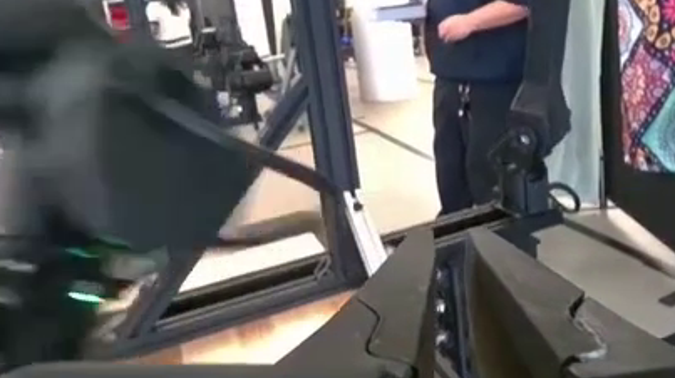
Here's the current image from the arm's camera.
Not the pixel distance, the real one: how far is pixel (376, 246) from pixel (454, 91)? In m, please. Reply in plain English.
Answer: The direct distance between pixel (376, 246) and pixel (454, 91) works out to 1.73 m.
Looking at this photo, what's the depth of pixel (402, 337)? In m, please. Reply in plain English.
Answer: Along the camera's viewing axis, pixel (402, 337) is 0.06 m out.
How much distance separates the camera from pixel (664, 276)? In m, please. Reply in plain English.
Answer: Pixel (664, 276) lies at roughly 2.00 m from the camera.
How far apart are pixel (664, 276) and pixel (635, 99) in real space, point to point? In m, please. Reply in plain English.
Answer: A straight line from pixel (664, 276) to pixel (635, 99) would be 0.72 m long.
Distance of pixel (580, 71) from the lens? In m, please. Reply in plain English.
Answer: The camera is separated from pixel (580, 71) by 2.47 m.
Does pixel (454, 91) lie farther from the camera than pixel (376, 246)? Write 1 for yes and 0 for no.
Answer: 1
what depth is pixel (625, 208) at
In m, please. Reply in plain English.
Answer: Along the camera's viewing axis, pixel (625, 208) is 2.44 m out.
